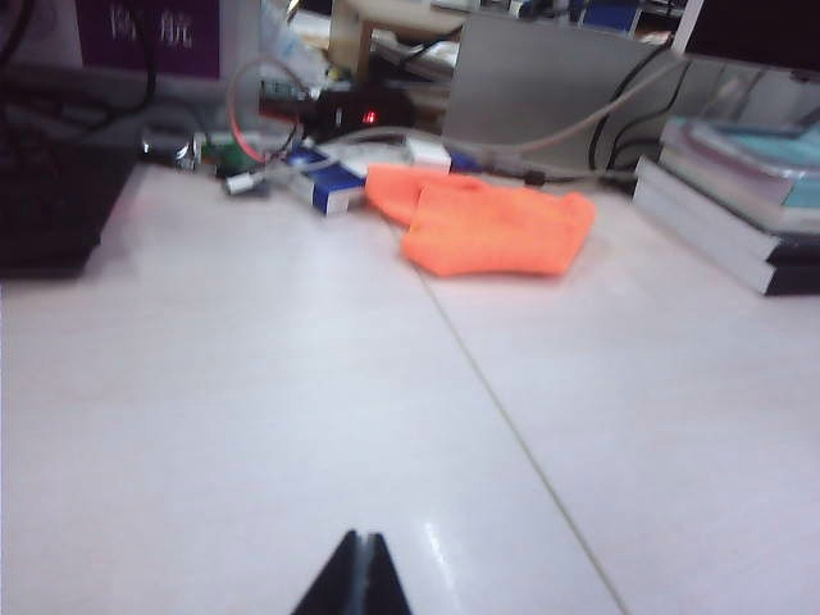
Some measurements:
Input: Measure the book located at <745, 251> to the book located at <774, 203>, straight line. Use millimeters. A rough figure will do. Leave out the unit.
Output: 51
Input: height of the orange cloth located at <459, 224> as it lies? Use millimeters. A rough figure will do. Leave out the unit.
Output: 35
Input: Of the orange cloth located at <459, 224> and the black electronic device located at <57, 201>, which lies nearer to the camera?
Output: black electronic device
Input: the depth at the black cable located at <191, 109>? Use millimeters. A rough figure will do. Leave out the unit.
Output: 542
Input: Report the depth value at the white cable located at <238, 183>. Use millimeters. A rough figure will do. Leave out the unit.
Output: 501
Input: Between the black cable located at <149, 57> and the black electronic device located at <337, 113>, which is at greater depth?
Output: black electronic device
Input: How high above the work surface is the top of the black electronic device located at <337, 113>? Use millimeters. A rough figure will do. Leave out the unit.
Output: 71
